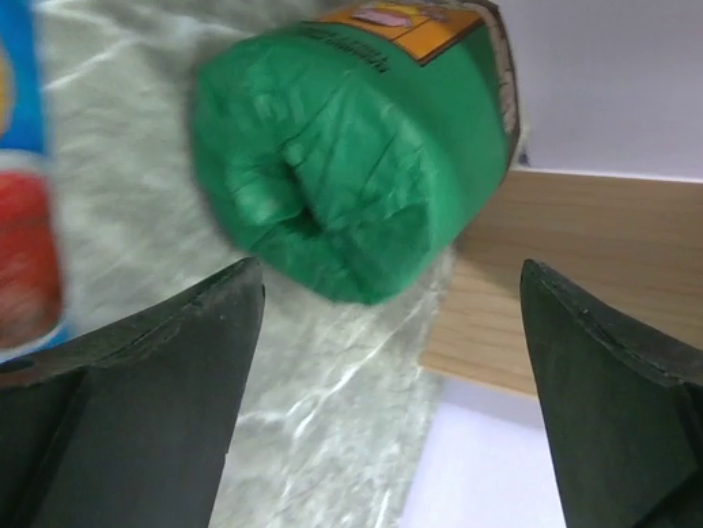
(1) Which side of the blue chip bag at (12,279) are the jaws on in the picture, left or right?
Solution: right
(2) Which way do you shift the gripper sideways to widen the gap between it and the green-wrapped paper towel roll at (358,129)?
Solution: right
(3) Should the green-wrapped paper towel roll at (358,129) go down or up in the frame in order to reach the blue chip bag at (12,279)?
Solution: down
